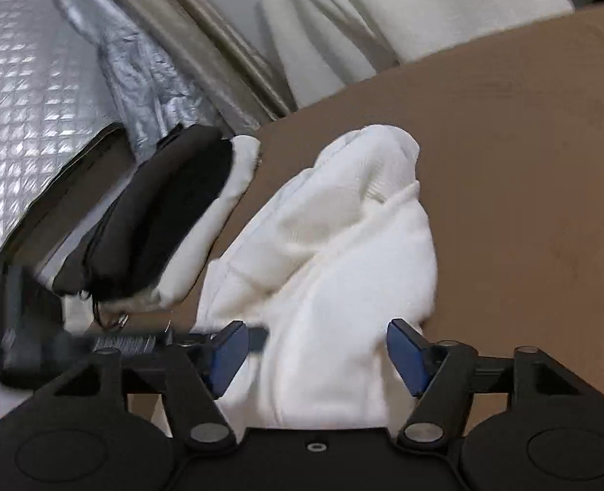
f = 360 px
Give me the depth of the surface at x=573, y=383. (in centimetres) Round it. Say it as you would aloud. Six centimetres
distance camera the folded black-and-white garment near x=164, y=210
(in centimetres) Round it. Say it as you would aloud. Fifty-four centimetres
What's the z-distance of the surface at x=179, y=41 from the camera, in centimetres? Round it. Say it as you would aloud. One hundred seventeen centimetres
Checking: how far is the surface at x=141, y=31 from the folded black-and-white garment near x=164, y=210, in centimetres? Round it. Say it as you would aloud. One hundred six centimetres
Tell me how far it is between the surface at x=179, y=41 and the surface at x=478, y=19. (in centimetres) Round it. Say it as you would aloud. One hundred eight centimetres
Which one is deeper in the image, the surface at x=223, y=35 or the surface at x=478, y=19? The surface at x=223, y=35
